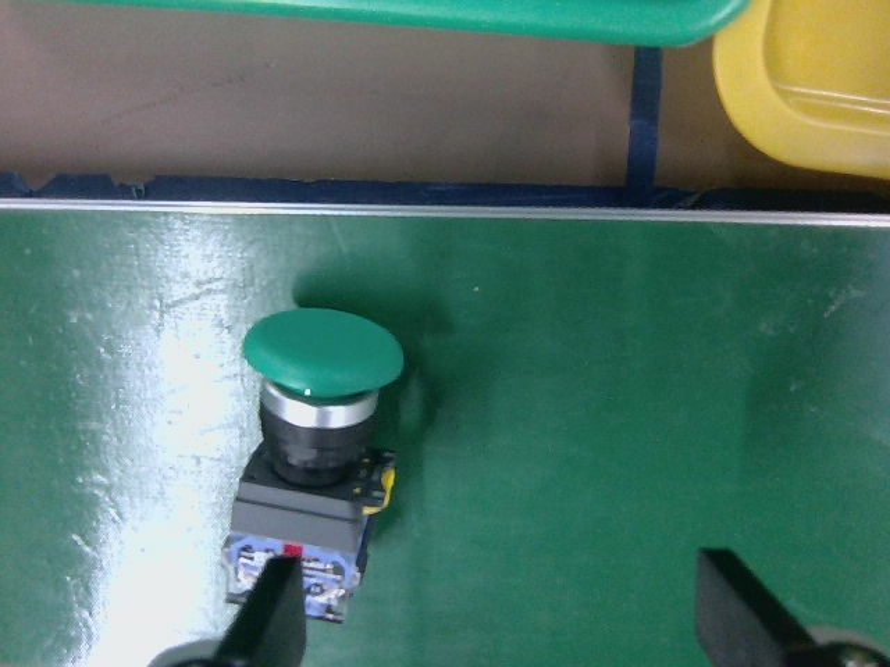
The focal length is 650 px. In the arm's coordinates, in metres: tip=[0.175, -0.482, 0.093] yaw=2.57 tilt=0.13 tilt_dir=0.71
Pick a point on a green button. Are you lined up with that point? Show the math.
Green button: pixel (323, 416)
Going straight down, the gripper lands at: (492, 507)
Offset right in the image ~ -0.041 m
Offset up in the image ~ 0.038 m
Image right, in the arm's axes = (cos(yaw), sin(yaw)) = (cos(2.57), sin(2.57)) = (-0.841, 0.541)
Image up, in the arm's axes = (-sin(yaw), cos(yaw)) = (-0.541, -0.841)
Move = offset right * image right + offset up * image up = -0.041 * (-0.841, 0.541) + 0.038 * (-0.541, -0.841) = (0.014, -0.054) m
Target = tip + move = (0.175, -0.482) + (0.014, -0.054) = (0.189, -0.536) m
Distance to move = sqrt(0.014**2 + (-0.054)**2) = 0.056 m
Lined up (within 0.02 m)? 0.056 >= 0.02, so no
